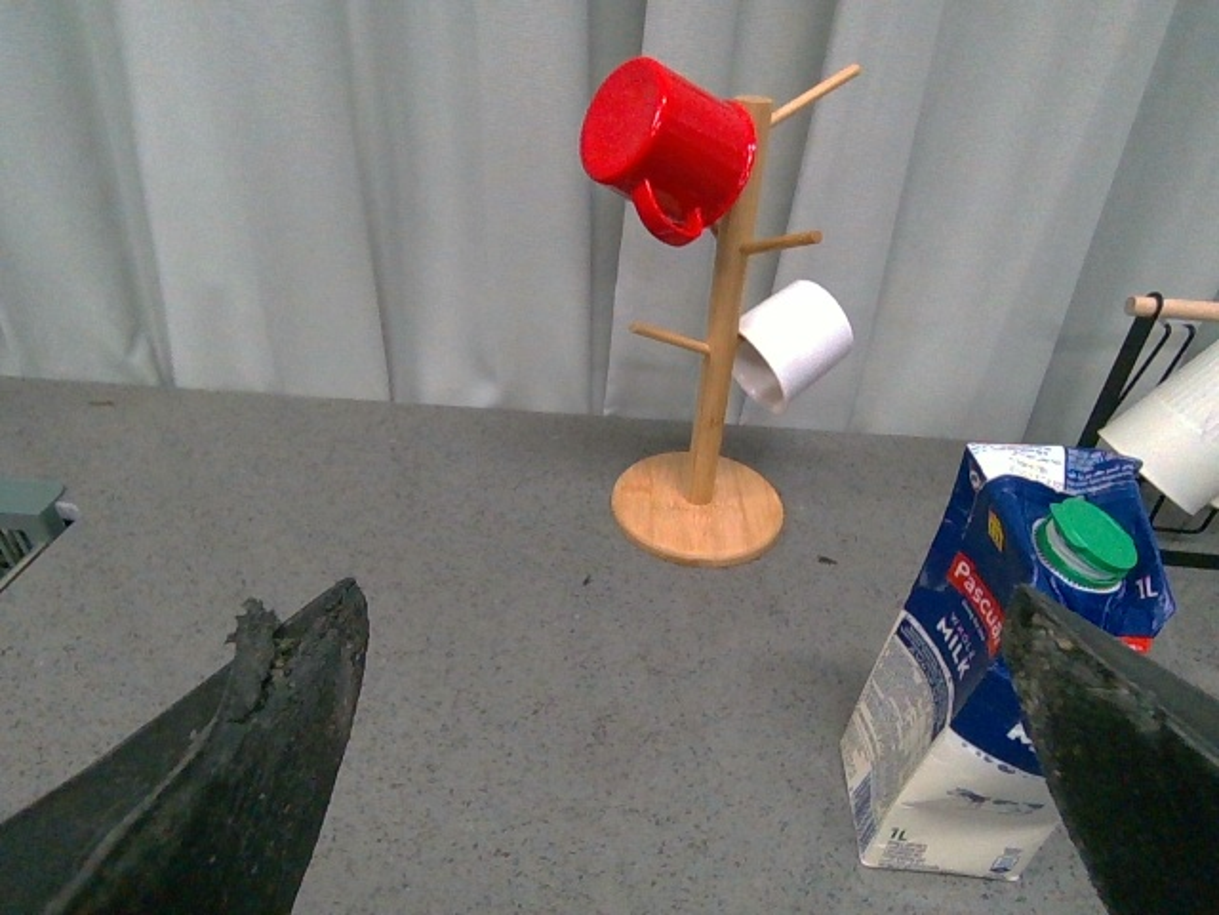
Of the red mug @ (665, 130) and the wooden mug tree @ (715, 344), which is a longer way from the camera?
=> the wooden mug tree
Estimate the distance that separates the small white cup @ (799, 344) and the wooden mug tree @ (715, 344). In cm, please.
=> 6 cm
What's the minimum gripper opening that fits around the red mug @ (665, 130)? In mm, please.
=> 92 mm
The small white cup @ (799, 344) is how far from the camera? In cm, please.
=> 50 cm
